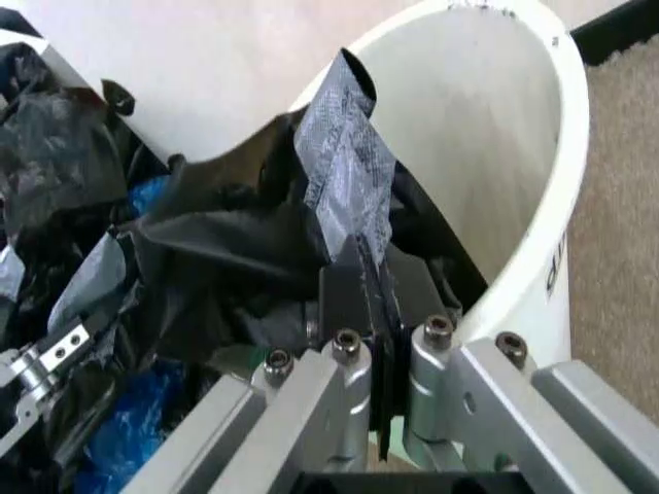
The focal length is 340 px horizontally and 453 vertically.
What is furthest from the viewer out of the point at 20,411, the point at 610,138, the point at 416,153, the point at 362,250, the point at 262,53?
the point at 262,53

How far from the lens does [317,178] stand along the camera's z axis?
0.14 meters

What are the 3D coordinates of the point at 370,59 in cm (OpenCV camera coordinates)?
(3.6, -11.9, 28.4)

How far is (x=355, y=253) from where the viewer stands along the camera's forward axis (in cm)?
12.1

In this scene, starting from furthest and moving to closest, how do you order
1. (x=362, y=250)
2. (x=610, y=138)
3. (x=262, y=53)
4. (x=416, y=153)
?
(x=262, y=53) > (x=610, y=138) > (x=416, y=153) > (x=362, y=250)

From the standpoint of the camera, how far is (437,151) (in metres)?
0.29

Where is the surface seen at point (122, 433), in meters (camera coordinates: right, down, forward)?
(-0.345, 0.235, 0.556)

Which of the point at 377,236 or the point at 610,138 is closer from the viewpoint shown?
the point at 377,236

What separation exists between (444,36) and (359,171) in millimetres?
165

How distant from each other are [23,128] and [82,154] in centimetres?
14.0

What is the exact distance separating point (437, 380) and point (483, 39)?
197mm

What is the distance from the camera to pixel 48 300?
1.828 feet

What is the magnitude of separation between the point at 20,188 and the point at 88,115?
0.17 meters

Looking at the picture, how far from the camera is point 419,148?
11.86 inches

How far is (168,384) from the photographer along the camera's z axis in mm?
602

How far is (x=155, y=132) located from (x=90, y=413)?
0.59m

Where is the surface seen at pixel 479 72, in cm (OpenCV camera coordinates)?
(10.4, -9.0, 23.0)

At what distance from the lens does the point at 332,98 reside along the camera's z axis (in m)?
0.13

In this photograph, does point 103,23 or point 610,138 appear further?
point 103,23

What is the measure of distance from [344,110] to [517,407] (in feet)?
0.31

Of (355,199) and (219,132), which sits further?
(219,132)

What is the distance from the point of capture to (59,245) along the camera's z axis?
560 millimetres

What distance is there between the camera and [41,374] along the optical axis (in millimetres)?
202
